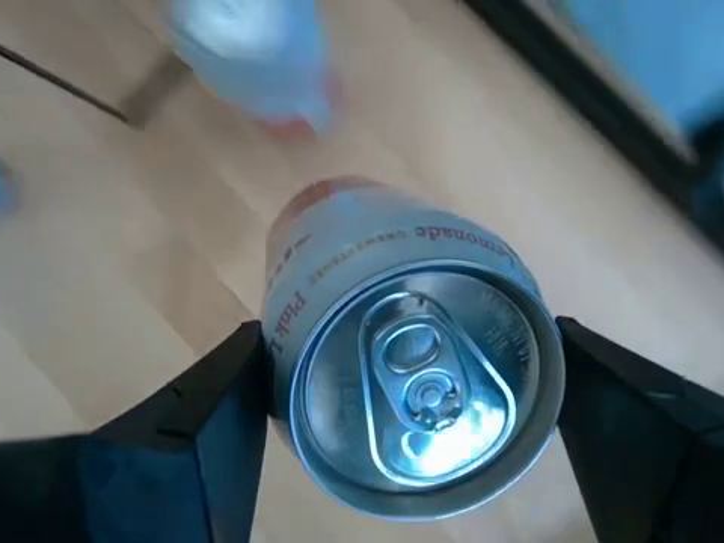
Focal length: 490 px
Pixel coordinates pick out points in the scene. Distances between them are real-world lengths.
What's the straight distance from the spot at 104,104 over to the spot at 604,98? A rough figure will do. 34 cm
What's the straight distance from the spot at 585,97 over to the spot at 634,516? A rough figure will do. 29 cm
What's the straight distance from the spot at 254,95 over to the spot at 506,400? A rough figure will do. 19 cm
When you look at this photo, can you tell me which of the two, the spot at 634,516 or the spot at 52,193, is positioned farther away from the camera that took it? The spot at 52,193
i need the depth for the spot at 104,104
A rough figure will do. 35 cm
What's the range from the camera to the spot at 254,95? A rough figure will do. 24 cm
